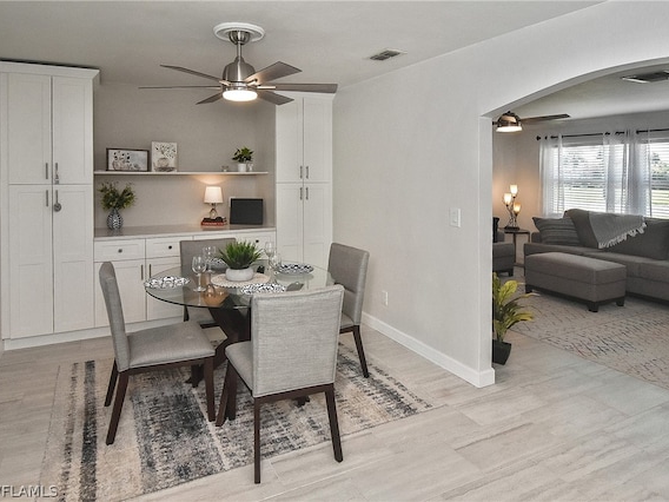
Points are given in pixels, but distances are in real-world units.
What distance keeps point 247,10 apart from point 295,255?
112 inches

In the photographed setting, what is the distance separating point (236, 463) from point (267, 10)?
2.36m

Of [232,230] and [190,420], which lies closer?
[190,420]

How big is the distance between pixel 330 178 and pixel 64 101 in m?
2.48

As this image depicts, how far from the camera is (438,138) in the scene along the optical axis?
377 centimetres

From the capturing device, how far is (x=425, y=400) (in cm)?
328

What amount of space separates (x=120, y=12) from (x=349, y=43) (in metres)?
1.38

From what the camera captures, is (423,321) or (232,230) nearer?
(423,321)

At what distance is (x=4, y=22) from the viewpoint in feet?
10.2

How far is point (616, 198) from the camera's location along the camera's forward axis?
737 cm

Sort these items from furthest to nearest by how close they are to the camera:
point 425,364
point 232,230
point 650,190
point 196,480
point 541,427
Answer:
1. point 650,190
2. point 232,230
3. point 425,364
4. point 541,427
5. point 196,480

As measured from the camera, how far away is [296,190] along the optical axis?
524cm

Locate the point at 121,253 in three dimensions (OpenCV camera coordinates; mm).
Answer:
(-1867, 26, 4571)

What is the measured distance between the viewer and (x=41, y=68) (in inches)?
162

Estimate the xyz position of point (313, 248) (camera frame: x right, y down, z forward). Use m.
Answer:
(-0.21, -0.03, 5.37)

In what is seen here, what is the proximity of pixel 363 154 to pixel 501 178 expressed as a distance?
15.6 feet

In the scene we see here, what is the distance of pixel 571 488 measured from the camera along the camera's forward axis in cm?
232

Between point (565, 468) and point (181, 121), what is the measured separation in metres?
4.67

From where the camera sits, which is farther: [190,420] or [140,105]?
[140,105]

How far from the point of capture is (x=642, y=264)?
5.79 meters

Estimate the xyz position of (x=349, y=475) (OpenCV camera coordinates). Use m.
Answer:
(0.07, 1.08, 2.48)

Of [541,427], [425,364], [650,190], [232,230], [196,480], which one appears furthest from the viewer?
[650,190]

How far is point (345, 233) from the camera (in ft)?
17.1
